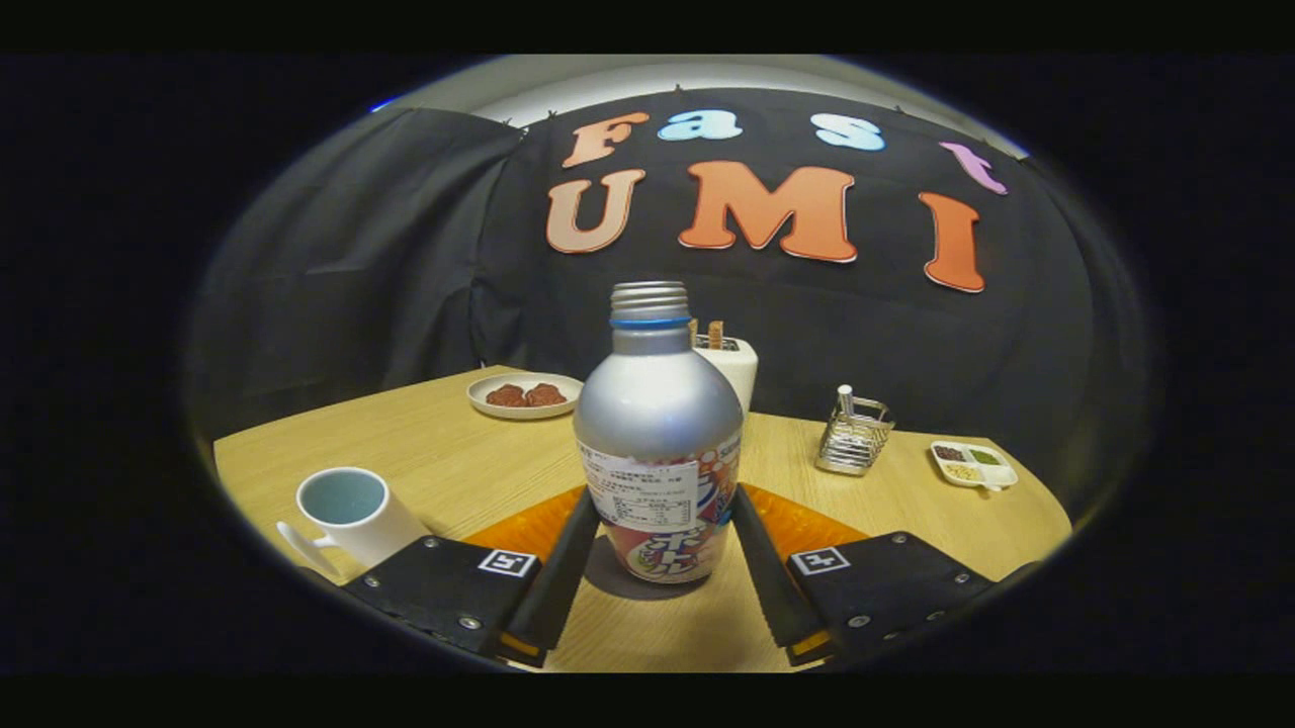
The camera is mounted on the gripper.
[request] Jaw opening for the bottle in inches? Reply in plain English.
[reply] About 2.3 inches.
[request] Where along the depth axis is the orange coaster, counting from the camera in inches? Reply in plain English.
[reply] The camera is 4.0 inches from the orange coaster.
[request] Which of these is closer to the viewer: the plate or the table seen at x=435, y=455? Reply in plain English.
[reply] The table, I think.
